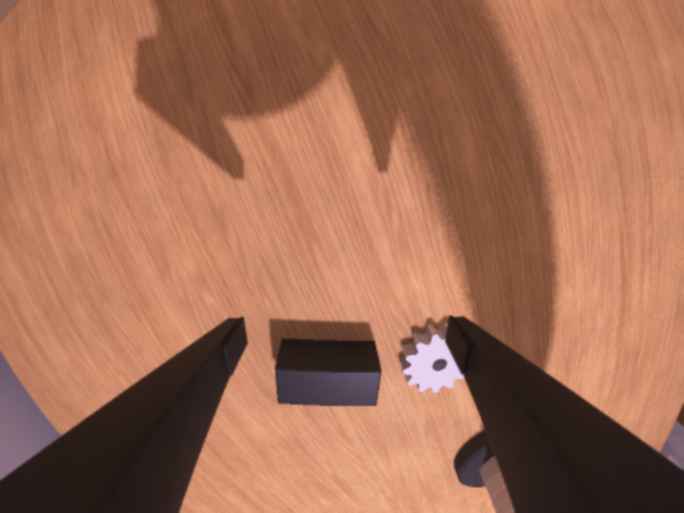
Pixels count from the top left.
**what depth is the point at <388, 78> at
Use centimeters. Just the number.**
16.6

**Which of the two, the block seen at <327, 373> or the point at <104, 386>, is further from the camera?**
point at <104, 386>

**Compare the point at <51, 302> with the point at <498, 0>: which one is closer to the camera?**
point at <498, 0>

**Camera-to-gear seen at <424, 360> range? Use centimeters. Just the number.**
20.7

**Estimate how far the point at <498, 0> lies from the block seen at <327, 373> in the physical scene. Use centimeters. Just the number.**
26.6

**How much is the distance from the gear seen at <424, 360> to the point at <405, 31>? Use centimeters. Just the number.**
21.2

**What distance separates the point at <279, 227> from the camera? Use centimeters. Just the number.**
19.1

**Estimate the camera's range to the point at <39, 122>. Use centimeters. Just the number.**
15.7

